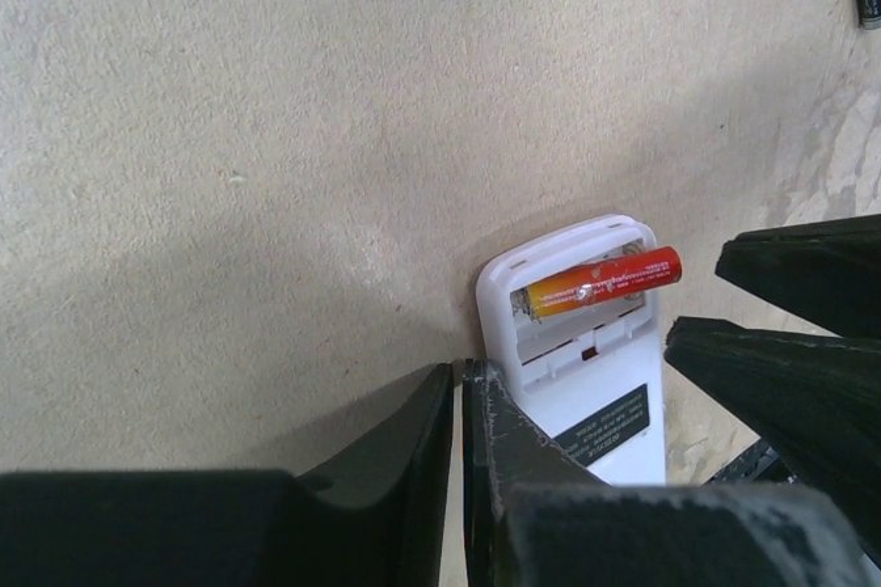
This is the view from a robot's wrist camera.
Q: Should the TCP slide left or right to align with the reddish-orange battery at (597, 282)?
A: right
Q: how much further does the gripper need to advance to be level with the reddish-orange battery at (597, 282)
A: 0.016 metres
